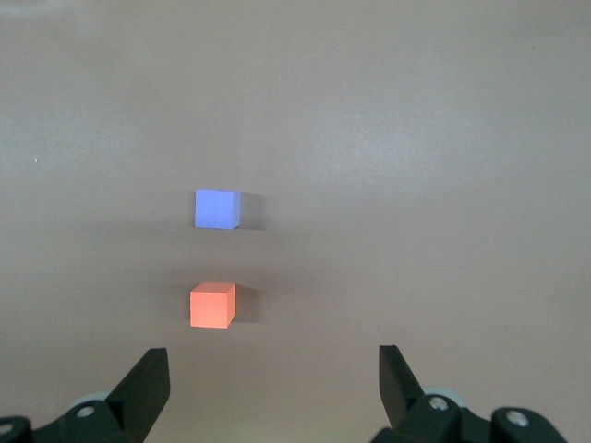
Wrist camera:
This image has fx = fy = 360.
Q: Is the gap between the camera and the point at (26,371) smaller than 30 centimetres?
A: No
Q: What's the depth to the point at (428,41)? Round it. Use a full sentence.
A: In this image, the depth of the point at (428,41) is roughly 57 centimetres.
Q: What's the range from the camera to the point at (451,152)? Round it. Use a full sentence.
A: From the lens, the point at (451,152) is about 59 centimetres away.
Q: What is the Euclidean distance between the point at (439,328) and the point at (310,331)? Round it. Use a full sentence.
A: The 3D distance between the point at (439,328) and the point at (310,331) comes to 23 centimetres.
Q: Tell me how far into the scene the point at (439,328) sits, measured from the camera. Round it. Use a full sentence.
A: The point at (439,328) has a depth from the camera of 63 centimetres.
Q: Verify: the point at (473,372) has smaller depth from the camera than the point at (119,398).
A: No
Q: How far does the point at (310,331) lie from the point of view of this shot? Round it. Use a full sentence.
A: The distance between the lens and the point at (310,331) is 64 centimetres.
